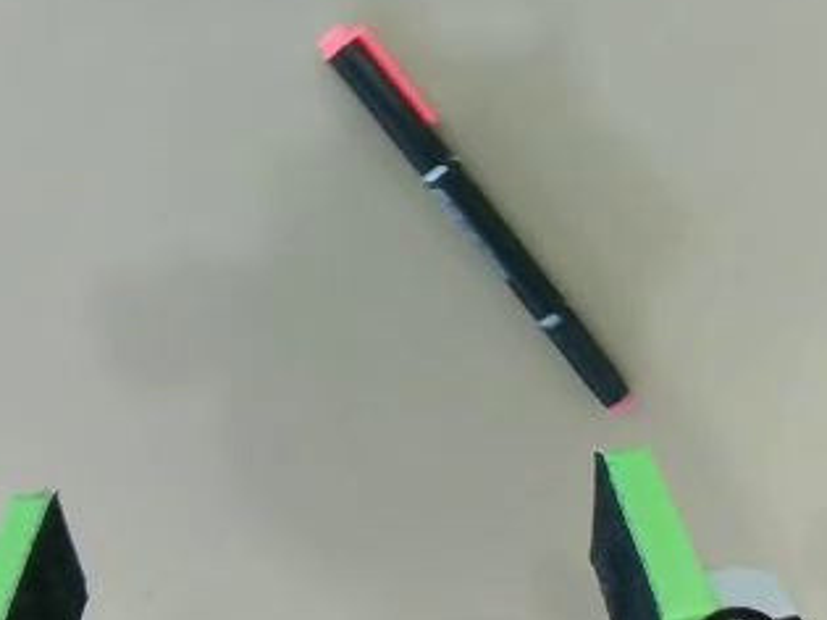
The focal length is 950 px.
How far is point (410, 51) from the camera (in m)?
0.264
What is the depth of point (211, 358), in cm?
29.2
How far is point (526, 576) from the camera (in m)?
0.288
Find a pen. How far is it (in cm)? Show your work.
Location: (405, 114)
Edges: (336, 29), (631, 399)
Size in pixels = √((631 − 336)² + (399 − 29)²) = 473 px
Actual size ≈ 13.5 cm
Depth = focal length × actual size ÷ size in pixels = 950 × 13.5 ÷ 473 = 27.1 cm
